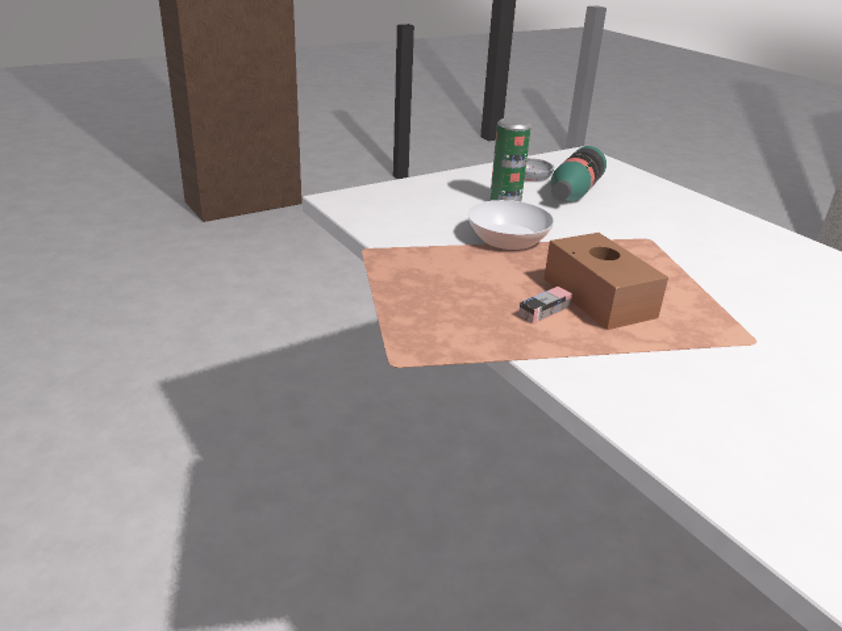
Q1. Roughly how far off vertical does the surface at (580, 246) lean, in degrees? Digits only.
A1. 90

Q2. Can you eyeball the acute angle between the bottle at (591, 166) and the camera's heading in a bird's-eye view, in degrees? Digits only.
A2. 26

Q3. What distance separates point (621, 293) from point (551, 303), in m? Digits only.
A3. 0.083

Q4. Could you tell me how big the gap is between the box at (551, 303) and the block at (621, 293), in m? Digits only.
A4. 0.010

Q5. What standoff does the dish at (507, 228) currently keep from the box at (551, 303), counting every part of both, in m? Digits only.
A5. 0.127

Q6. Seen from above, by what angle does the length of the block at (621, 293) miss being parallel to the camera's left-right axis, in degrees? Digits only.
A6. 65

